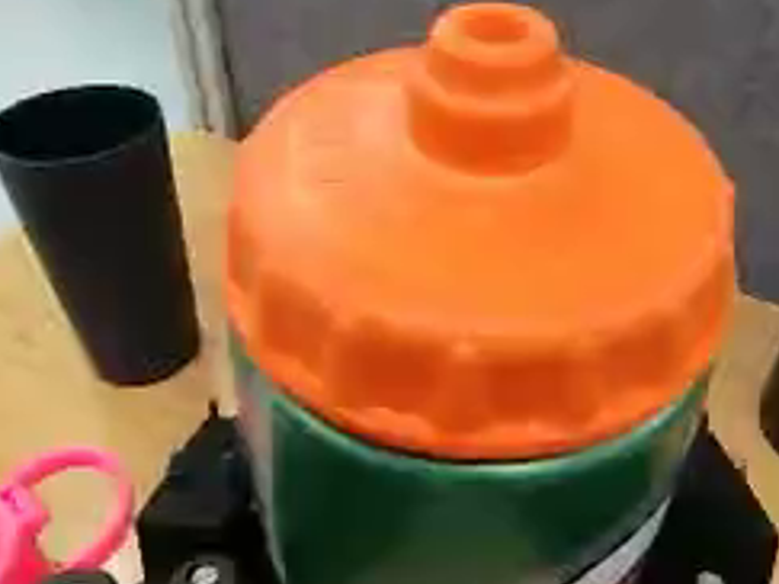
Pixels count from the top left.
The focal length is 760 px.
Query: Quick check: width of the black cup (centimeters)? Tell me briefly.
Result: Close to 7.7 centimetres.
Query: Tell me how long the black cup is, end to end. Use centimeters. Answer in a sentence.
Result: I'd put the black cup at 18.0 centimetres.
Query: What is the distance between the camera and the black cup (centimeters)? Tell me briefly.
Result: 37.5 centimetres from the camera.
